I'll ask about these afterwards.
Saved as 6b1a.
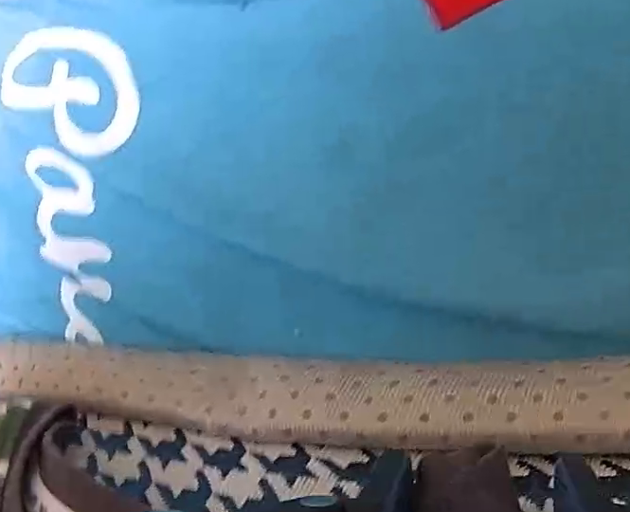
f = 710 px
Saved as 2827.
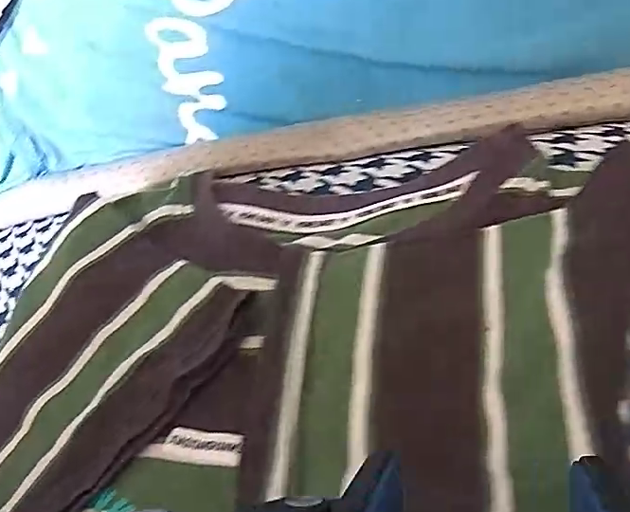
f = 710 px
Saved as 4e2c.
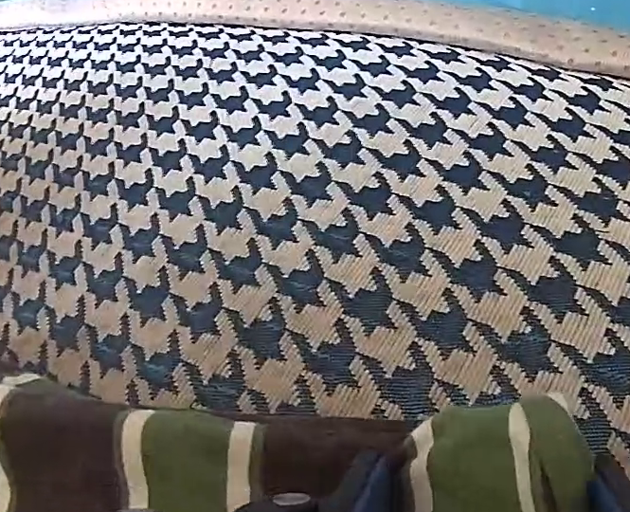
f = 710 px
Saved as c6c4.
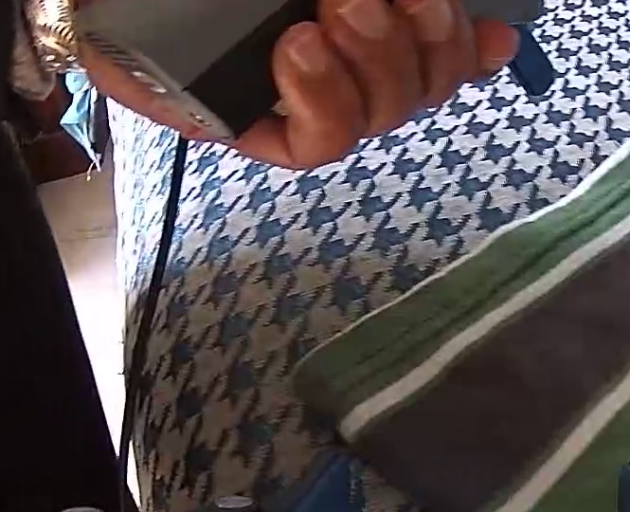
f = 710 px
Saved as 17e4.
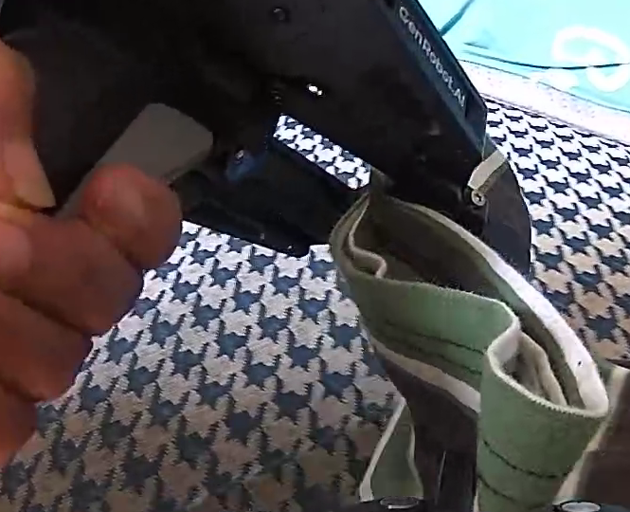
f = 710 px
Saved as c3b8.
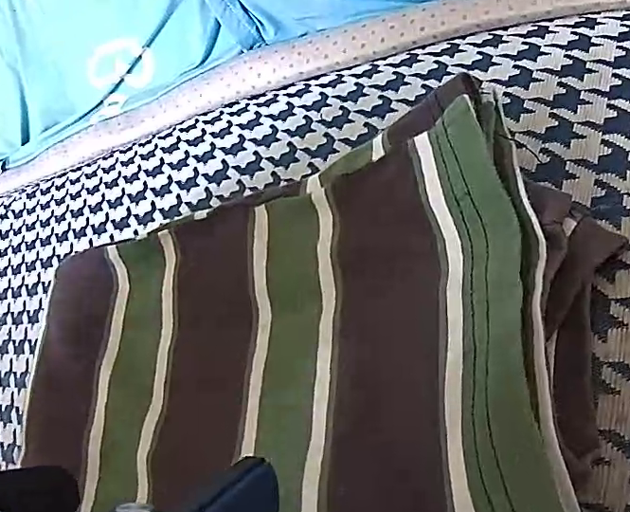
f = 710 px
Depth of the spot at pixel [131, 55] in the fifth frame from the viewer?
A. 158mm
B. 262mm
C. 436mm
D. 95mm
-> A. 158mm
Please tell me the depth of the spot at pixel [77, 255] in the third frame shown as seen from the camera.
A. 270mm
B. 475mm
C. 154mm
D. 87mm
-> A. 270mm
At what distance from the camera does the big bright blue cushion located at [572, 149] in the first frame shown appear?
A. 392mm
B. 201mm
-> B. 201mm
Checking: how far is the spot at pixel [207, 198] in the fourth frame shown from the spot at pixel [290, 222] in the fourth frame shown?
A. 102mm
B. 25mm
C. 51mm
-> C. 51mm
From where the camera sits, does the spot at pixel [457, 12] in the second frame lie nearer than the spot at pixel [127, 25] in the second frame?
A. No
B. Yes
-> B. Yes
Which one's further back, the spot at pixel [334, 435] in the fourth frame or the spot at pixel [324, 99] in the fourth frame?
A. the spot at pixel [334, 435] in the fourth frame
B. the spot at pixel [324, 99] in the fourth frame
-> A. the spot at pixel [334, 435] in the fourth frame
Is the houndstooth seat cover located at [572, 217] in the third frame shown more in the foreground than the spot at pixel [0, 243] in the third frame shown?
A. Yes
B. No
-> A. Yes
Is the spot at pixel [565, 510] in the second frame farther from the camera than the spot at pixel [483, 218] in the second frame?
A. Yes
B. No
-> B. No
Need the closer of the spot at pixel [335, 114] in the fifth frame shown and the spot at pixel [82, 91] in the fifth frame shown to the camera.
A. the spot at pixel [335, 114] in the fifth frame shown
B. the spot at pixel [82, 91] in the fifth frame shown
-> B. the spot at pixel [82, 91] in the fifth frame shown
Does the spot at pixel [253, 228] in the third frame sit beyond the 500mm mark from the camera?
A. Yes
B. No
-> B. No
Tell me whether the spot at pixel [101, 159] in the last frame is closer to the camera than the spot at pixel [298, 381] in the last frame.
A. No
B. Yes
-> A. No
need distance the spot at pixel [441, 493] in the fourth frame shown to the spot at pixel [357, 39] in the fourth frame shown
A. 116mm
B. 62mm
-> A. 116mm
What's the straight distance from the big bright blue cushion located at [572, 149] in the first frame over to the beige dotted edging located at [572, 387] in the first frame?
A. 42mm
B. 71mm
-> B. 71mm
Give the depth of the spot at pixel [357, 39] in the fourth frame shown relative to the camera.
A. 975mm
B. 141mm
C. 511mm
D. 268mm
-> B. 141mm
